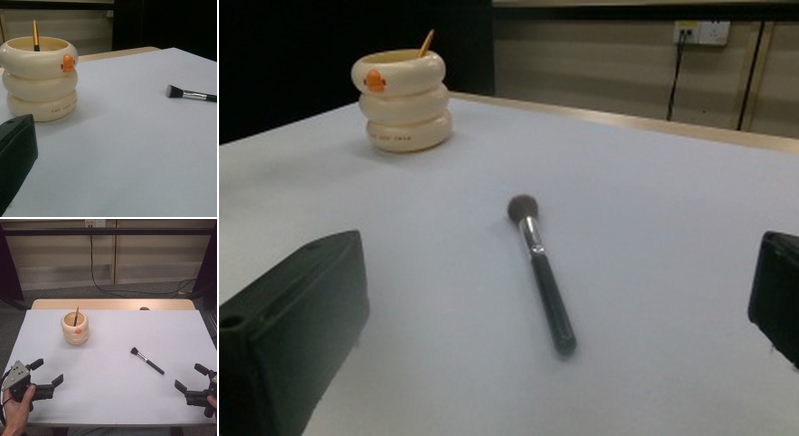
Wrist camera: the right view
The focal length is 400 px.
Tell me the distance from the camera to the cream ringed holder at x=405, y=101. around 16.8 in
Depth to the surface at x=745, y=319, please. around 8.4 in
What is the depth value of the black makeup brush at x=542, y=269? around 9.7 in
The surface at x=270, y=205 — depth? around 14.7 in
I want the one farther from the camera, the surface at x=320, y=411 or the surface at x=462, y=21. the surface at x=462, y=21
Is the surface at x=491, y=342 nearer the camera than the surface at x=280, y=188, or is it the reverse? the surface at x=491, y=342
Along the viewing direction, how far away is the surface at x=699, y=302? around 8.9 in
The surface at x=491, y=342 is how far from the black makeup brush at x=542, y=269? around 2.2 in
